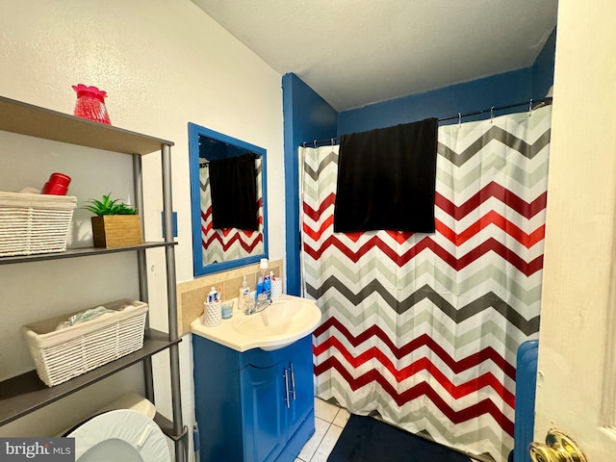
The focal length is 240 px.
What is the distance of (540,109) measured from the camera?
1.17 m

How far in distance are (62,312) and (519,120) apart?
2110mm

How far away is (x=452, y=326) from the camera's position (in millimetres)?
1426

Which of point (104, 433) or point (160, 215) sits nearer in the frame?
point (104, 433)

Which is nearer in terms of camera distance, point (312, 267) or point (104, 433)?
point (104, 433)

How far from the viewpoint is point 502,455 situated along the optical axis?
4.39 ft

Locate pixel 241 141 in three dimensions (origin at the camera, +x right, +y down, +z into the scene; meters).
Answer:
(-0.39, -0.53, 1.43)

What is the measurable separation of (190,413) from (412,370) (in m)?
1.30

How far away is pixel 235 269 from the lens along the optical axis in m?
1.42

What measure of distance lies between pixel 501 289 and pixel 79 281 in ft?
6.25

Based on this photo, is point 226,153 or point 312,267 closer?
point 226,153

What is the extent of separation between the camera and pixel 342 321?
68.9 inches

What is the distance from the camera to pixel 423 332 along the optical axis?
1.51 m

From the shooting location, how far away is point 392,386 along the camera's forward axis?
5.24 feet

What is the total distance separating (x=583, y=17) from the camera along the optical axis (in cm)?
37

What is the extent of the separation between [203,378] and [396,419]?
4.17ft

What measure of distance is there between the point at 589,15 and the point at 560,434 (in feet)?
2.17

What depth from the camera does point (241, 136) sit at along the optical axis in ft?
4.72

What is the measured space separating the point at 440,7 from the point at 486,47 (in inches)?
21.2

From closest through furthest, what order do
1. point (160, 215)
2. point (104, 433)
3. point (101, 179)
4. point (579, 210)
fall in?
point (579, 210) → point (104, 433) → point (101, 179) → point (160, 215)

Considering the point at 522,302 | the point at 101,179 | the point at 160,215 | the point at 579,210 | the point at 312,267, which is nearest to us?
the point at 579,210

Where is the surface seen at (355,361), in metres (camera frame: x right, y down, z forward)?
(0.34, 0.92, 1.71)

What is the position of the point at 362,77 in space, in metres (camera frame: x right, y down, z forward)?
(0.40, -1.14, 1.80)
